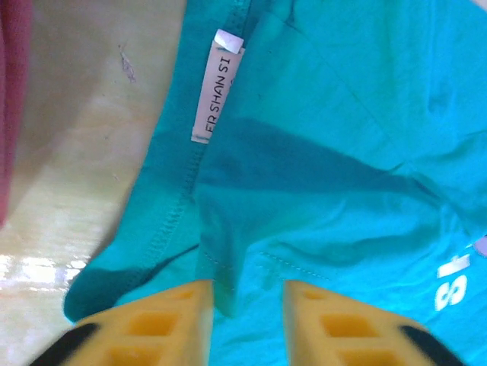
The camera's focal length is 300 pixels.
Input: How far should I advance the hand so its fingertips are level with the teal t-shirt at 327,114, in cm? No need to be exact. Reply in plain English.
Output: The remaining forward travel before the fingers are even with the teal t-shirt at 327,114 is 7 cm.
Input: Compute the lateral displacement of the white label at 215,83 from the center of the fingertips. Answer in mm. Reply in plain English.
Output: Measured sideways from the fingers, the position of the white label at 215,83 is 13 mm left.
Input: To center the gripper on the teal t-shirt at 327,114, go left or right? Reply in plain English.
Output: Horizontally, the teal t-shirt at 327,114 is offset from the gripper to the right.
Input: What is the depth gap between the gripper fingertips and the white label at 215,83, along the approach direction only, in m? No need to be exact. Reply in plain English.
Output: Measured along the approach axis, the fingertips are short of the white label at 215,83 by 0.05 m.
